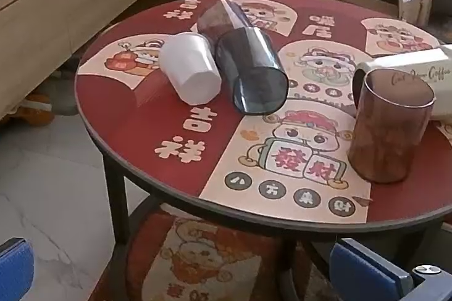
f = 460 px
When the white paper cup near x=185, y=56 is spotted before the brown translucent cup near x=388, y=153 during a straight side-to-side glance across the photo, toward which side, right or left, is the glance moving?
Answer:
Right
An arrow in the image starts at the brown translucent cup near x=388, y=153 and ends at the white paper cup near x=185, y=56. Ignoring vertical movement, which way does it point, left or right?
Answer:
Left
